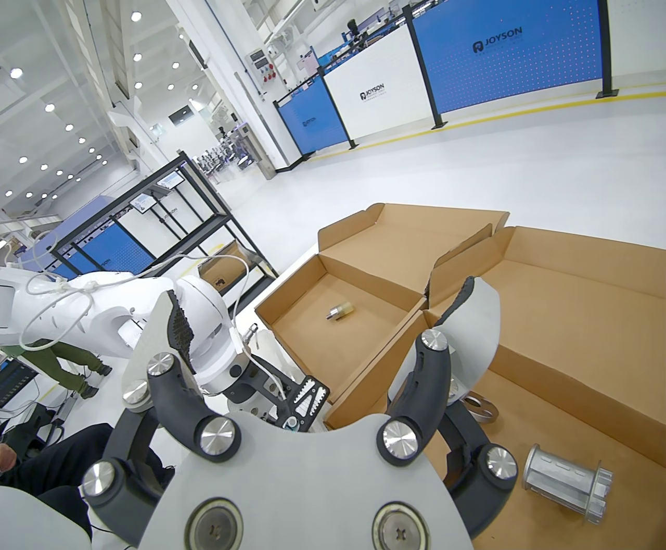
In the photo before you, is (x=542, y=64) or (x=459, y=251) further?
(x=542, y=64)

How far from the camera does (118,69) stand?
141.48 inches

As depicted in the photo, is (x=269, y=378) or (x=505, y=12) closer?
(x=269, y=378)

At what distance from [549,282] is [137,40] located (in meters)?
5.24

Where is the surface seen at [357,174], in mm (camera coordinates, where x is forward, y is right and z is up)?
(2915, 419, 948)

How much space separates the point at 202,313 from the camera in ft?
0.94

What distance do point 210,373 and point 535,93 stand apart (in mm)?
3373

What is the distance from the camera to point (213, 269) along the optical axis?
141.1cm

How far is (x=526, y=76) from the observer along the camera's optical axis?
2.11m

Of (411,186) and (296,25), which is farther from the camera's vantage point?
(296,25)

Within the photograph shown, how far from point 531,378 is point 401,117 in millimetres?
3457

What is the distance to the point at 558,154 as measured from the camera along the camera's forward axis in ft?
4.88

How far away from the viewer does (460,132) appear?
2.44 meters

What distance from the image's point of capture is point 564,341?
25.6 cm

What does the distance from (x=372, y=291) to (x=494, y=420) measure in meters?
0.29

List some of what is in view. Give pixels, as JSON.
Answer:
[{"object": "ribbed cylinder", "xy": [565, 483]}, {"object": "ring", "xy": [482, 406]}]

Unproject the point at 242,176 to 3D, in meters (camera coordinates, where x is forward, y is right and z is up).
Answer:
(4.695, -1.447, 1.467)

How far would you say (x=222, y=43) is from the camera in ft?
9.66
